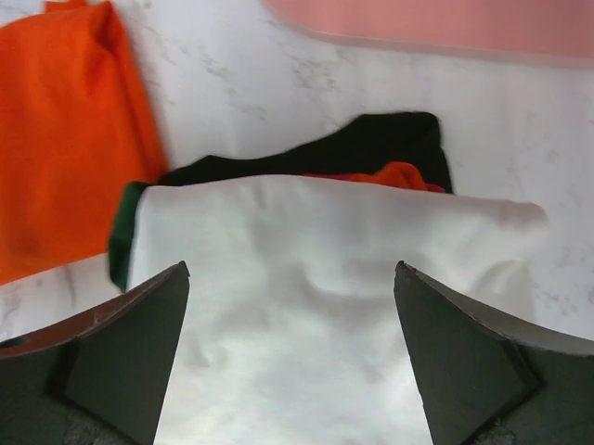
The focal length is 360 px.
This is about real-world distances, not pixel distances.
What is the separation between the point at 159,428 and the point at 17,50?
0.956 ft

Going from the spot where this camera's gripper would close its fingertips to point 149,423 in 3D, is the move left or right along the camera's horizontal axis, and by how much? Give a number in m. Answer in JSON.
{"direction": "left", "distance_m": 0.042}

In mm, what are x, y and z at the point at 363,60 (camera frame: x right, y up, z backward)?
(52, 124, -276)

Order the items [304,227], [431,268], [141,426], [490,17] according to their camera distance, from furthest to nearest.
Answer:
1. [490,17]
2. [304,227]
3. [431,268]
4. [141,426]

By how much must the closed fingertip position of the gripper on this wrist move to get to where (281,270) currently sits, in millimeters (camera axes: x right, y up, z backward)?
(-5, -4, -45)

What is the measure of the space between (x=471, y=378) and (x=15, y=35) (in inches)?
14.27

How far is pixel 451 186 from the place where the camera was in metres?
0.271

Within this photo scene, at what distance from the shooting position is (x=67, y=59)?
268 mm

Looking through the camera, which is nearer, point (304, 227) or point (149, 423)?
point (149, 423)

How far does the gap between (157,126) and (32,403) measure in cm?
27.2

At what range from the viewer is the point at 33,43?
0.886 feet

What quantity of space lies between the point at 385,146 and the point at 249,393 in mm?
190

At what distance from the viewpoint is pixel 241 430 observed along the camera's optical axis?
0.697 feet

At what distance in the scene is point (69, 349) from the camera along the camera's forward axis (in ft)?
0.235

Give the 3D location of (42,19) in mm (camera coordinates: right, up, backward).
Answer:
(-191, 154, -271)

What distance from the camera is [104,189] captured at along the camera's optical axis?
273mm

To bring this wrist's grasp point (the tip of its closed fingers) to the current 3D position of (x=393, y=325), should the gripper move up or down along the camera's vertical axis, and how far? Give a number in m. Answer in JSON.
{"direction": "down", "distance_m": 0.028}

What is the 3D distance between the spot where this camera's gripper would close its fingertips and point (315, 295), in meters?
0.042

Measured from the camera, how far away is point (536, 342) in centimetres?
7.2

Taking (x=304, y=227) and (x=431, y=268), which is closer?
(x=431, y=268)

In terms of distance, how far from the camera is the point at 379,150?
269 mm

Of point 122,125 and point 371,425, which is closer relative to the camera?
point 371,425

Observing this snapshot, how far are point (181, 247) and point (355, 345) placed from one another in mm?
103

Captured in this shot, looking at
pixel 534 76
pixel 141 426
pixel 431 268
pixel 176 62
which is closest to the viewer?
pixel 141 426

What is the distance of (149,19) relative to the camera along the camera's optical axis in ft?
0.969

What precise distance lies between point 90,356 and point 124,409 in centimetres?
2.5

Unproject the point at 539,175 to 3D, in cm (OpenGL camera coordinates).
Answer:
(18.0, 3.5, -26.5)
